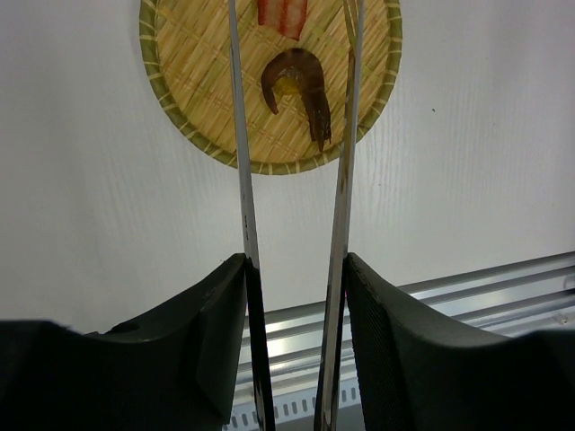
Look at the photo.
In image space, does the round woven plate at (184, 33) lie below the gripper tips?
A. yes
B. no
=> B.
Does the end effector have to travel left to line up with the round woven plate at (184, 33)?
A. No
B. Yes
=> B.
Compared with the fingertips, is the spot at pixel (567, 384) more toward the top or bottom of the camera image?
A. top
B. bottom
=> B.
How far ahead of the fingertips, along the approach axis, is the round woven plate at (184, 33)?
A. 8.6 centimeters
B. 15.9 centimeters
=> B.
